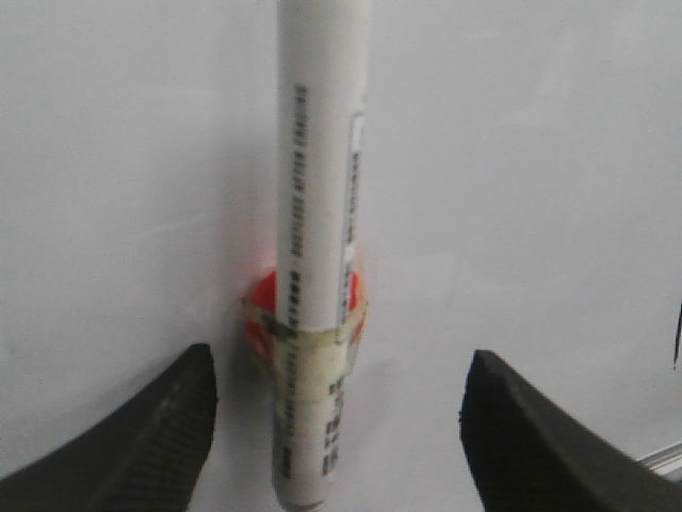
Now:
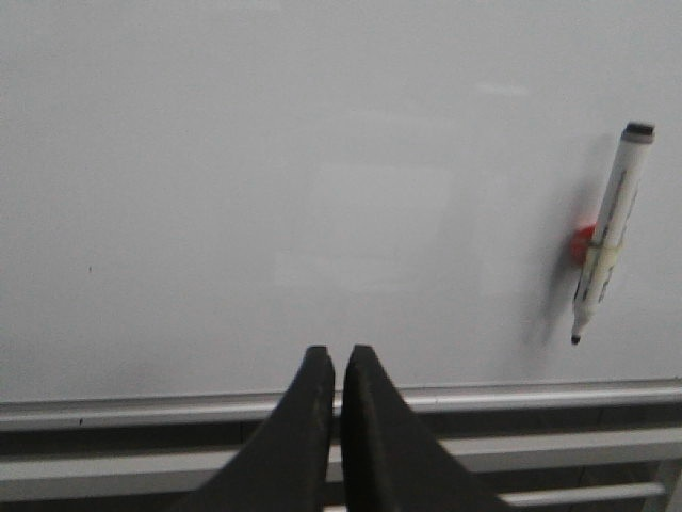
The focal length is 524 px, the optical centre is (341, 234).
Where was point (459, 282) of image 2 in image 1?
out of view
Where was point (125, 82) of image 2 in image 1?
out of view
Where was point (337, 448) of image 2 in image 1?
on the gripper
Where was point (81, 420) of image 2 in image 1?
out of view
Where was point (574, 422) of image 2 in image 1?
out of view
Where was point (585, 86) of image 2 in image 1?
out of view
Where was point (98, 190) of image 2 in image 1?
out of view
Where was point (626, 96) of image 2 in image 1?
out of view
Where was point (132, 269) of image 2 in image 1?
out of view
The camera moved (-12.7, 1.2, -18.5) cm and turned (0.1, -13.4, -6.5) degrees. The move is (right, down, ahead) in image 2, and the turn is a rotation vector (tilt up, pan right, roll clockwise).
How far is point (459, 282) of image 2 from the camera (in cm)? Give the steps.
Same point in image 1: out of view, so can't triangulate
Depth by eye ≈ 31.4 cm
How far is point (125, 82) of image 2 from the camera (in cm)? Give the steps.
Same point in image 1: out of view, so can't triangulate
Depth by eye ≈ 24.9 cm
